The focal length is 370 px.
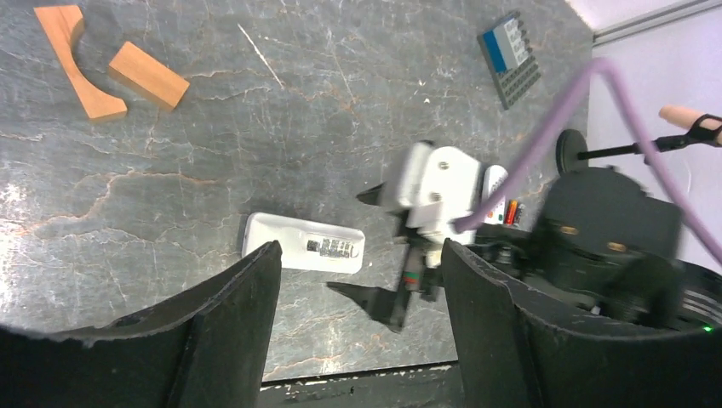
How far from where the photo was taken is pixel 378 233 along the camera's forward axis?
0.443 meters

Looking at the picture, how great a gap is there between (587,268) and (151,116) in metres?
0.330

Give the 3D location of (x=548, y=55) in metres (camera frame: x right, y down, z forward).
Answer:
(0.353, -0.288, 0.705)

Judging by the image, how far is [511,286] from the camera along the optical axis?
97 millimetres

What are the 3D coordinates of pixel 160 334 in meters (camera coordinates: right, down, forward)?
(-0.036, 0.023, 0.063)

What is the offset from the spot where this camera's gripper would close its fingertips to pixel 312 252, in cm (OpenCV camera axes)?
(-5.1, 2.9, 21.5)

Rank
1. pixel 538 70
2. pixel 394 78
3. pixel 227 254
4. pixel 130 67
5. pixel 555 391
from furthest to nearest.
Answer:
pixel 538 70 → pixel 394 78 → pixel 227 254 → pixel 130 67 → pixel 555 391

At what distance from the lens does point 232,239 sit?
339 millimetres

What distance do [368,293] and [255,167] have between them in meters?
0.166

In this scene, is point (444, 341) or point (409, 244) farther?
point (444, 341)

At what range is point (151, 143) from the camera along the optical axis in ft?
0.981

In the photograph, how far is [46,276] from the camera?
259 mm

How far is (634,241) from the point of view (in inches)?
6.96

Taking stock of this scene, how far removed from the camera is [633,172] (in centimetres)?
77.2

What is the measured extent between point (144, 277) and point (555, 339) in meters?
0.318

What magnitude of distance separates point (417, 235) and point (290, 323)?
21.8 cm

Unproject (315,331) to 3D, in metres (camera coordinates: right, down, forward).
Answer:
(-0.055, 0.135, 0.390)

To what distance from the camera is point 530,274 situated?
9.26 inches

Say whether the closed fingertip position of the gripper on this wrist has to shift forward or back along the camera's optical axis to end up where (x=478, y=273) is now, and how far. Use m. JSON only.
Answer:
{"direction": "back", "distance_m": 0.042}

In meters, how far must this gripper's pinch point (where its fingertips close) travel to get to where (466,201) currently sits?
0.087

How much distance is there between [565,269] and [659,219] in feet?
0.165

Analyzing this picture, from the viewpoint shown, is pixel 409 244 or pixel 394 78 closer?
pixel 409 244

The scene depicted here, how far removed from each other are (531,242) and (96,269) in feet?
1.021

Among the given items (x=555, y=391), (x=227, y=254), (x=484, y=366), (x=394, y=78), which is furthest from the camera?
(x=394, y=78)

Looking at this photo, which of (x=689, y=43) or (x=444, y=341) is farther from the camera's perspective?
(x=689, y=43)

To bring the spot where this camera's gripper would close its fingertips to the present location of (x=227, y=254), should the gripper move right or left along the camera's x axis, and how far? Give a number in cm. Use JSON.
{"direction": "left", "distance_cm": 12.5}

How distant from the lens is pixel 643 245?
6.90 inches
